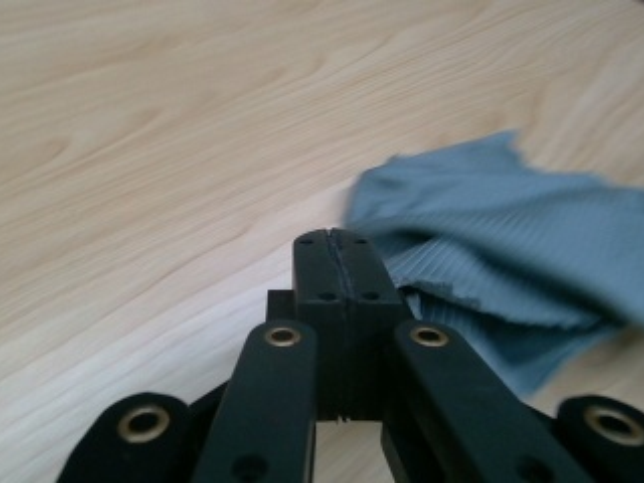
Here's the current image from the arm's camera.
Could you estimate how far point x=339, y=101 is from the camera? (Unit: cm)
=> 26.3
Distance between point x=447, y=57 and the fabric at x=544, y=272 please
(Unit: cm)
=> 20.5
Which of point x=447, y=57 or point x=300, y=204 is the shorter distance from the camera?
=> point x=300, y=204
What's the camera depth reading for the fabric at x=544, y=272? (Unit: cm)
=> 16.8
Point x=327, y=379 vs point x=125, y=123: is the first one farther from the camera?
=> no
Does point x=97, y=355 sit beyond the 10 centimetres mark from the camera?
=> yes
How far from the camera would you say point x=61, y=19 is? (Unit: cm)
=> 26.8
